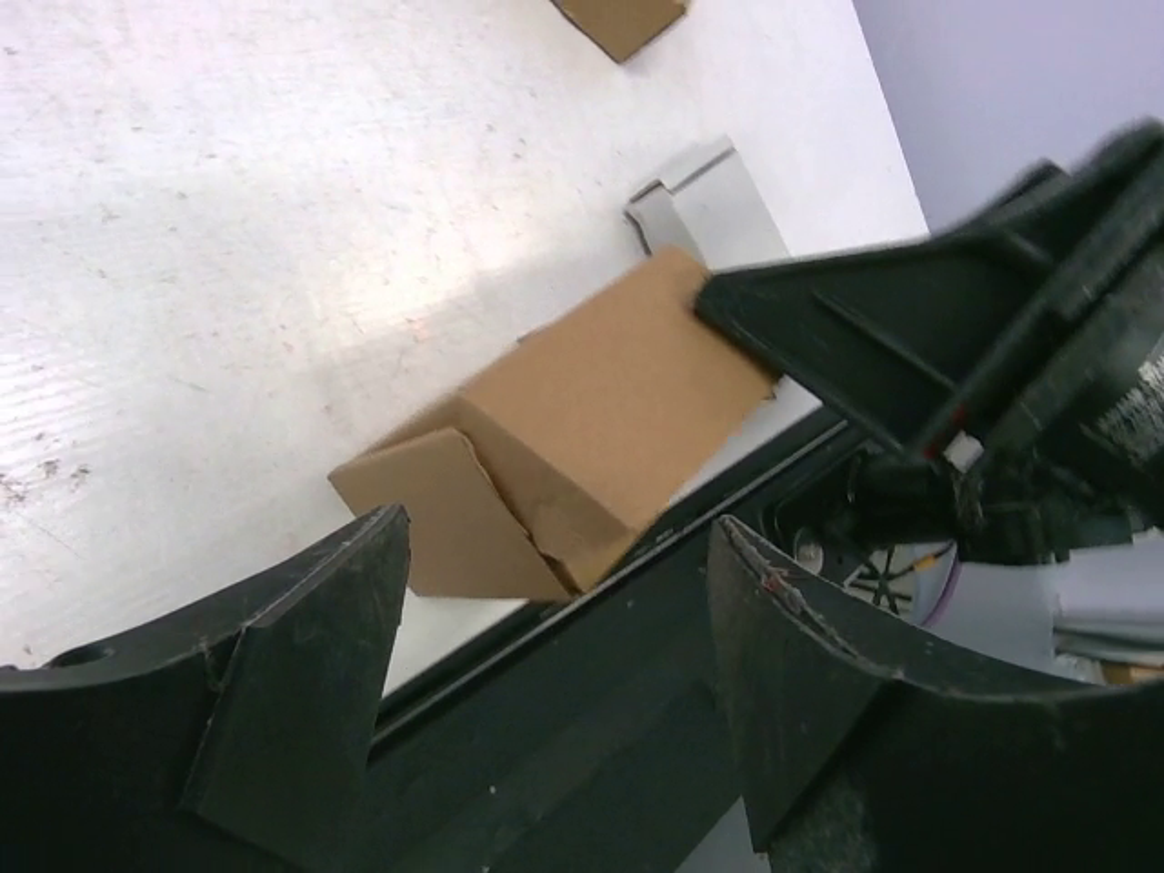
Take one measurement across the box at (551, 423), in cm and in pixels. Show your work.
True size ≈ 5.9 cm
Edges: (504, 356), (633, 541)
Size in the image = √((633 − 504)² + (541 − 356)²) = 226 px
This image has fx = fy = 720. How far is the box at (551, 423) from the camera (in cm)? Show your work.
Distance from the camera = focal length × true size / size in the image = 720 × 5.9 / 226 = 18.8 cm
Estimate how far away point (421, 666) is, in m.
0.277
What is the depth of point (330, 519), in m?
0.263
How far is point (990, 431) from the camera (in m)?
0.196
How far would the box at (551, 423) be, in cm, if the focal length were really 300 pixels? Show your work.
Distance from the camera = focal length × true size / size in the image = 300 × 5.9 / 226 = 7.8 cm
